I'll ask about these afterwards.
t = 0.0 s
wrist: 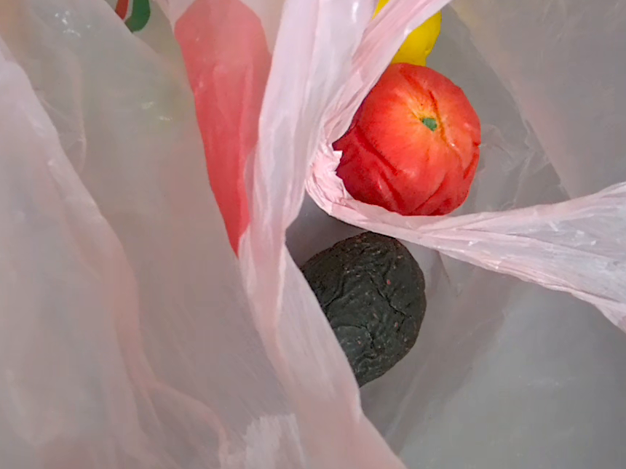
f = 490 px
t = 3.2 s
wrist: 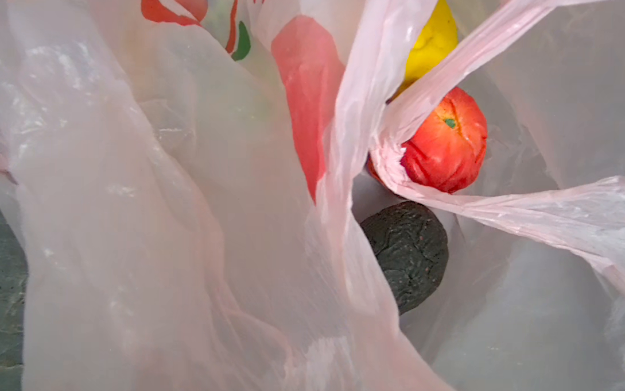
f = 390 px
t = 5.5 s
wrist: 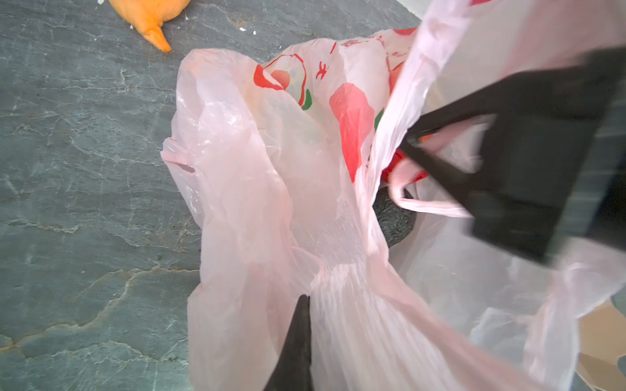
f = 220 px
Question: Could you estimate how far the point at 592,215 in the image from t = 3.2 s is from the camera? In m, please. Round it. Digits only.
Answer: 0.15

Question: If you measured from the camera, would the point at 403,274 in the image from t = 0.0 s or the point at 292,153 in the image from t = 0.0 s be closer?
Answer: point at 292,153 in the image from t = 0.0 s

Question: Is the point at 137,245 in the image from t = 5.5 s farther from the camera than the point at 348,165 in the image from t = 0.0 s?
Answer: No.

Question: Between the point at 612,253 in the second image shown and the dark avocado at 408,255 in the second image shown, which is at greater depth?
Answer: dark avocado at 408,255 in the second image shown

